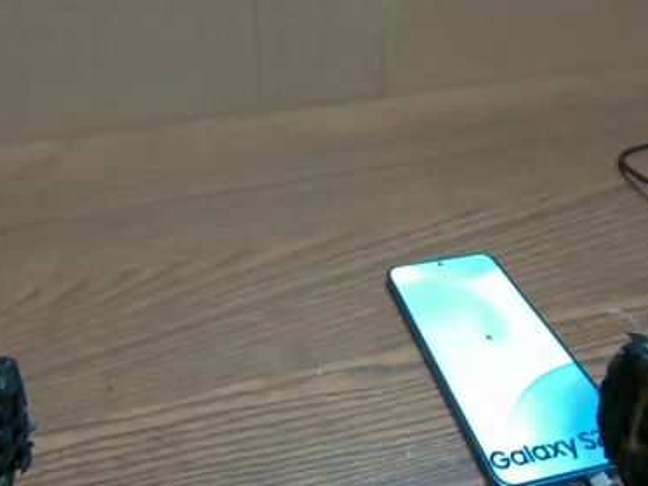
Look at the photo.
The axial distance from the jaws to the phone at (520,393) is 14.2cm.
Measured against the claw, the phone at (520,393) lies right.
